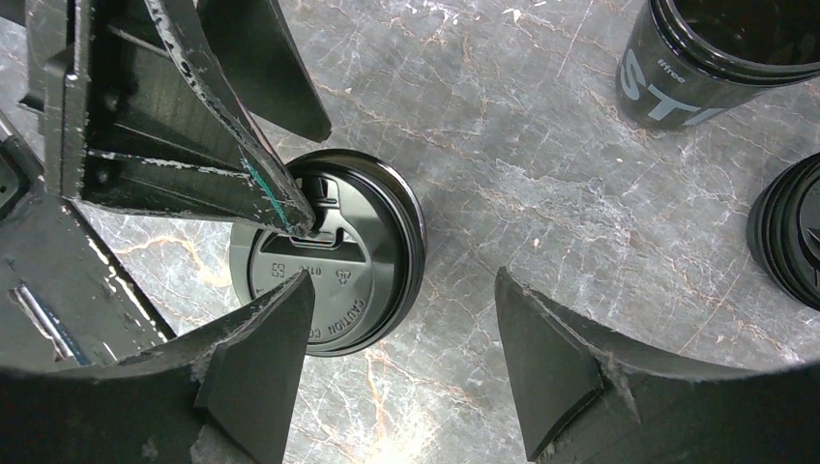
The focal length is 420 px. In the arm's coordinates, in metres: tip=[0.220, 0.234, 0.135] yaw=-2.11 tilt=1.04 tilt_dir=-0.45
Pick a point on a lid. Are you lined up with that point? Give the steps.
Lid: pixel (360, 253)
Where the gripper would land, going straight down: (415, 283)
Gap right in the image ≈ -0.021 m
Gap up in the image ≈ 0.012 m
Image right, in the arm's axes = (cos(yaw), sin(yaw)) = (cos(-2.11), sin(-2.11)) = (-0.513, -0.858)
Image up, in the arm's axes = (-sin(yaw), cos(yaw)) = (0.858, -0.513)
Move = gap right · image right + gap up · image up = -0.021 · (-0.513, -0.858) + 0.012 · (0.858, -0.513) = (0.021, 0.012) m
Goal = tip + move = (0.220, 0.234) + (0.021, 0.012) = (0.241, 0.246) m
Distance to move = √(0.021² + 0.012²) = 0.024 m
Lined up (within 0.02 m)? 0.024 ≥ 0.02, so no
